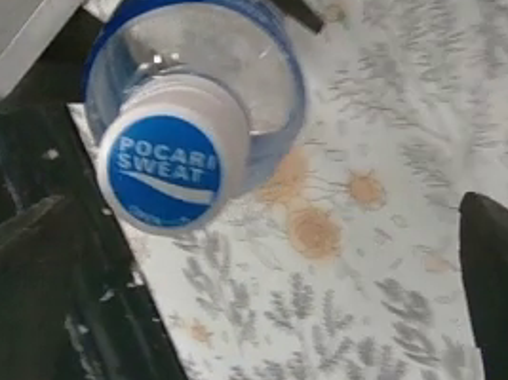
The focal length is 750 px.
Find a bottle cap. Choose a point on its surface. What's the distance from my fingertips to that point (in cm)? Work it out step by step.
Where the fingertips would meet: pixel (267, 212), depth ≈ 14.9 cm
Bottle cap: pixel (174, 147), depth ≈ 15.2 cm
Ahead = object depth - fingertip depth = 15.2 - 14.9 = 0.3 cm
Right of the fingertips ≈ -1.9 cm
Down from the fingertips ≈ -1.3 cm
Distance = √(ahead² + right² + down²) = √(0.3² + (-1.9)² + (-1.3)²) = 2.3 cm
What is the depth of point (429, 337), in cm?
37.0
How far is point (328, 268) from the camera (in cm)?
39.0
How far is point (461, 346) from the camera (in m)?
0.363
